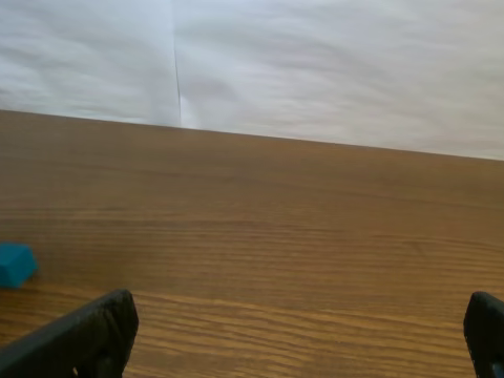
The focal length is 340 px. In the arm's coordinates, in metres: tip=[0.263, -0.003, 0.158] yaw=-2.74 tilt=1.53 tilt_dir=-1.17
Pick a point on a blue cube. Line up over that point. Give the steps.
Blue cube: at (7, 264)
Where the gripper would land: below the image
Error right in the image ≈ -0.241 m
Error up in the image ≈ 0.144 m
Image right, in the arm's axes = (cos(yaw), sin(yaw)) = (cos(-2.74), sin(-2.74)) = (-0.920, -0.391)
Image up, in the arm's axes = (-sin(yaw), cos(yaw)) = (0.391, -0.920)
Move = error right × image right + error up × image up = -0.241 × (-0.920, -0.391) + 0.144 × (0.391, -0.920) = (0.278, -0.038) m
New position = tip + move = (0.263, -0.003) + (0.278, -0.038) = (0.541, -0.041) m
Length of the move = √(0.278² + (-0.038)²) = 0.281 m
Lined up before moving (within 0.02 m)? 0.281 ≥ 0.02, so no
